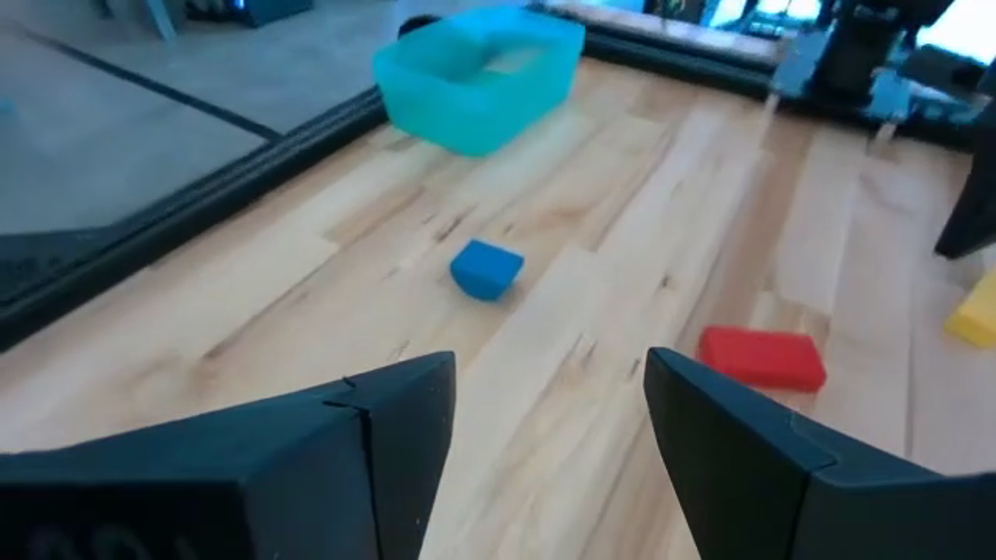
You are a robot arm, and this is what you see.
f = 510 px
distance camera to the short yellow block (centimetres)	30.8
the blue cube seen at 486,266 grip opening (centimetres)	3.9
